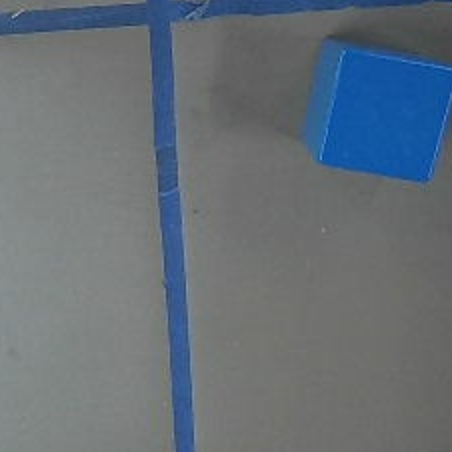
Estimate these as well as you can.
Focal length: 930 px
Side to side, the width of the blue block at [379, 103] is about 2 inches.
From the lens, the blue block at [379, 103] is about 15 inches away.
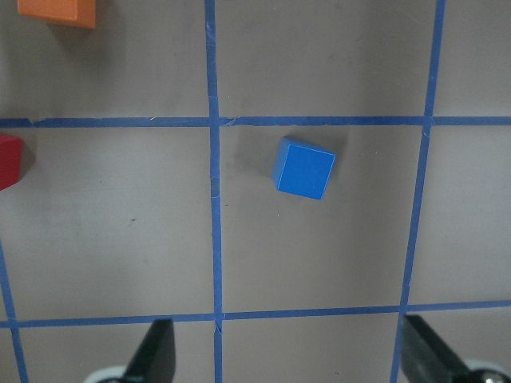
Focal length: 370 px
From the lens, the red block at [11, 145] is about 14 inches away.
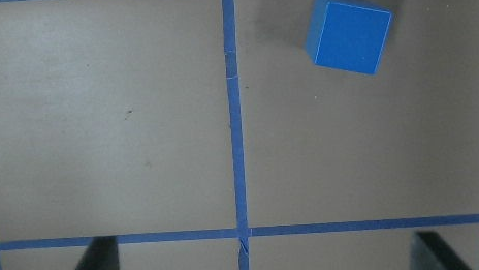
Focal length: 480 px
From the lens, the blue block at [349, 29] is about 14 inches away.
